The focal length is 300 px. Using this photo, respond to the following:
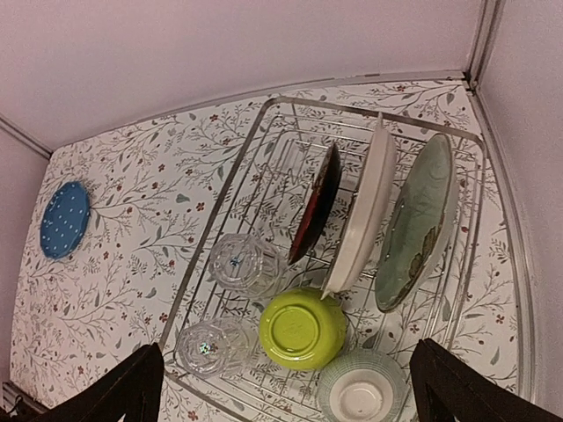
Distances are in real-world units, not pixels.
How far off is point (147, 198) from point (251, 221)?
0.763ft

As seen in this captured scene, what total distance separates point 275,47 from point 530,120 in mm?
449

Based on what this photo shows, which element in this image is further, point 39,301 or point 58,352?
point 39,301

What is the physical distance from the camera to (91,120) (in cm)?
65.0

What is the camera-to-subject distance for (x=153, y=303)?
1.516ft

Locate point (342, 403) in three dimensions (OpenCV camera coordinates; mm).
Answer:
(64, 209, 274)

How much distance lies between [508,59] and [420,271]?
422 millimetres

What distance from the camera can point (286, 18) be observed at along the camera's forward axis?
42.7 cm

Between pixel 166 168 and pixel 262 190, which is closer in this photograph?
pixel 262 190

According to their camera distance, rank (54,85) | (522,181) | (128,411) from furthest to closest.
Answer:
(54,85), (522,181), (128,411)

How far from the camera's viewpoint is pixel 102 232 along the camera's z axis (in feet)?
1.81

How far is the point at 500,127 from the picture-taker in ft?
1.46

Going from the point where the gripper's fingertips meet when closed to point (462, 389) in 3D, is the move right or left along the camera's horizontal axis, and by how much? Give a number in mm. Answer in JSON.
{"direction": "right", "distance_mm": 46}

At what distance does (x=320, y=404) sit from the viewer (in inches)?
11.80

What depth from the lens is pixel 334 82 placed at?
21.07 inches

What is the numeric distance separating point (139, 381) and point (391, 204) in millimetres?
405

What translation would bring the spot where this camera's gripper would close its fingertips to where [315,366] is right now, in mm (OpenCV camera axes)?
(36, 128, 219)

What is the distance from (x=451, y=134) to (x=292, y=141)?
0.27 metres

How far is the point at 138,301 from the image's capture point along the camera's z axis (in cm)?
47.0

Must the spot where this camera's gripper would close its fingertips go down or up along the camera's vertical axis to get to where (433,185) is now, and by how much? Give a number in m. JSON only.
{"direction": "up", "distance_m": 0.076}

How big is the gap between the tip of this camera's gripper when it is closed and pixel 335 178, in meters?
0.24

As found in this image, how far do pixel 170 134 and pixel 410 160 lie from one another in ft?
1.55

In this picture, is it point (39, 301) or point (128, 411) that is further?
point (39, 301)

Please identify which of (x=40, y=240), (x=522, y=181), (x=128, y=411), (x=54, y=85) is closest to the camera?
(x=128, y=411)

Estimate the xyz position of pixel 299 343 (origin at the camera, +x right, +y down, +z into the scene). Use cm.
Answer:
(1.9, 15.1, 31.6)

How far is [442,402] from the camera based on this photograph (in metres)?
0.07

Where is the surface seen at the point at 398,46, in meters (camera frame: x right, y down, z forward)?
(0.211, -0.298, 0.464)
